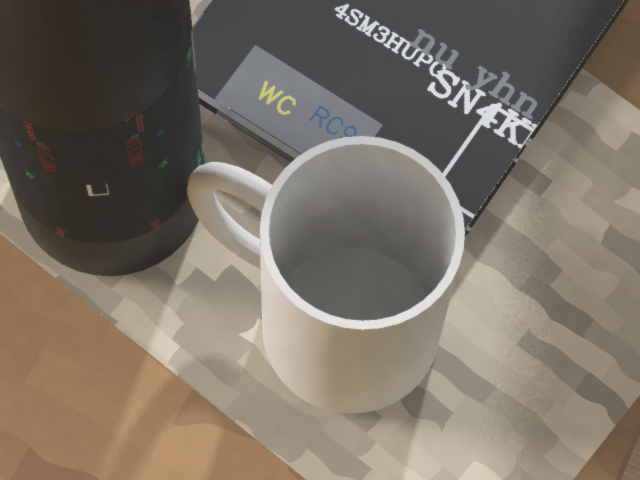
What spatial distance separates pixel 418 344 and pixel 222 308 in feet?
0.349

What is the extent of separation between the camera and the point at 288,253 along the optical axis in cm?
77.7

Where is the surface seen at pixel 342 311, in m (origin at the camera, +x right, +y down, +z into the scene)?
(0.009, 0.028, 0.797)

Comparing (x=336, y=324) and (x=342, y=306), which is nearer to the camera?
(x=336, y=324)

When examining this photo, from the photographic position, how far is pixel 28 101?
64.4cm

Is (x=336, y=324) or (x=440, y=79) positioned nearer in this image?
(x=336, y=324)

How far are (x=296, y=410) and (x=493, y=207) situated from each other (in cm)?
11.5

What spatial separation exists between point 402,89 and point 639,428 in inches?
6.44

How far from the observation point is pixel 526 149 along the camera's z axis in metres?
0.826

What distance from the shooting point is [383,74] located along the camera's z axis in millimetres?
818

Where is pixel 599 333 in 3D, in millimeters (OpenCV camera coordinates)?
(110, 37, 801)

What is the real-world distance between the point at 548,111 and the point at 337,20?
94mm

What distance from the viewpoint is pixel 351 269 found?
80.3cm

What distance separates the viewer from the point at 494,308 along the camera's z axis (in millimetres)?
803

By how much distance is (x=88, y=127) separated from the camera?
66.0cm

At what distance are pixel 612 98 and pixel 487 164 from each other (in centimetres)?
6.7

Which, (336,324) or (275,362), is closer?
(336,324)

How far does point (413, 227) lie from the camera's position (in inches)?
29.88

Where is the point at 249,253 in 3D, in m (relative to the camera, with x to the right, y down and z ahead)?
(-0.027, 0.005, 0.777)

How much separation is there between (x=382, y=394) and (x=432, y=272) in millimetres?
50

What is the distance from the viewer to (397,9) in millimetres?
827
